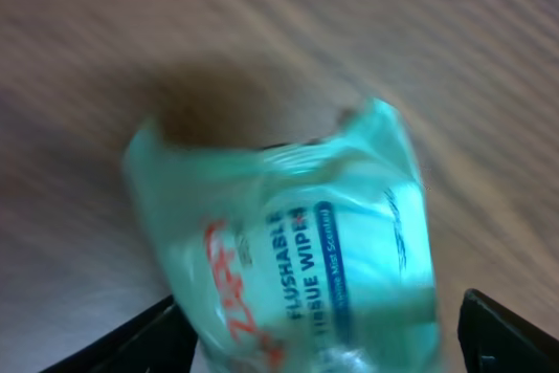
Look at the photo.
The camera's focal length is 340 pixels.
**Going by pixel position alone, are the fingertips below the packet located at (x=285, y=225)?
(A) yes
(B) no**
A

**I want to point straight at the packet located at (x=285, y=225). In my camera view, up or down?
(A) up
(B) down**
A

